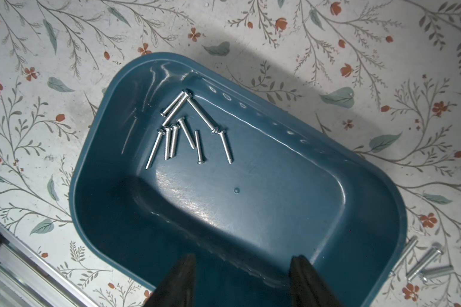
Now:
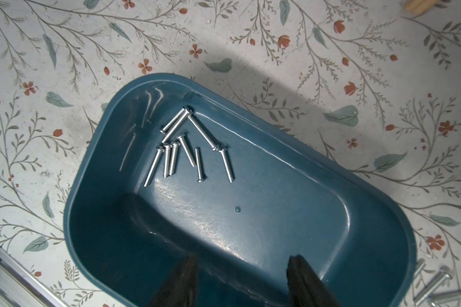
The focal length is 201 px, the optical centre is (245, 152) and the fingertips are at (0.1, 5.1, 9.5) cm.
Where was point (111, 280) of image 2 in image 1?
[118, 258]
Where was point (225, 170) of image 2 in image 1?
[224, 152]
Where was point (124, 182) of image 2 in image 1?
[126, 165]
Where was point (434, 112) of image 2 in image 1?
[429, 93]
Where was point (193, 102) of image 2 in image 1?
[193, 85]
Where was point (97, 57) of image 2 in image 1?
[97, 42]
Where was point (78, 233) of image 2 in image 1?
[83, 215]
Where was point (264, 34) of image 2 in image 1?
[261, 17]
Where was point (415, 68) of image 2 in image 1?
[410, 49]
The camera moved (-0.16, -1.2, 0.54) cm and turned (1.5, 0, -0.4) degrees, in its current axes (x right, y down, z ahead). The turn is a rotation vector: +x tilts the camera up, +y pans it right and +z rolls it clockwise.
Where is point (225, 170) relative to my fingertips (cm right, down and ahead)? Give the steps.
In image 1: (224, 152)
Lens distortion: small, but non-square pixels can throw off triangulation
Depth by eye ≈ 20.7 cm
Right of the camera ≈ -2.2 cm
Down from the camera ≈ 1.7 cm
Offset = (right, down, depth) - fingertips = (-2.2, 1.7, 20.7) - (0.1, 5.1, 9.5) = (-2.3, -3.4, 11.2) cm
Would the fingertips close on that exact spot? no
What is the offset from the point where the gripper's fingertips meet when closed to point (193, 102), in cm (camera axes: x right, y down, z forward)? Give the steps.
In image 1: (193, 85)
Lens distortion: small, but non-square pixels can throw off triangulation
Depth by eye ≈ 19.6 cm
Right of the camera ≈ -5.1 cm
Down from the camera ≈ -4.5 cm
Offset = (right, down, depth) - fingertips = (-5.1, -4.5, 19.6) - (0.1, 5.1, 9.5) = (-5.2, -9.6, 10.1) cm
Would the fingertips close on that exact spot? no
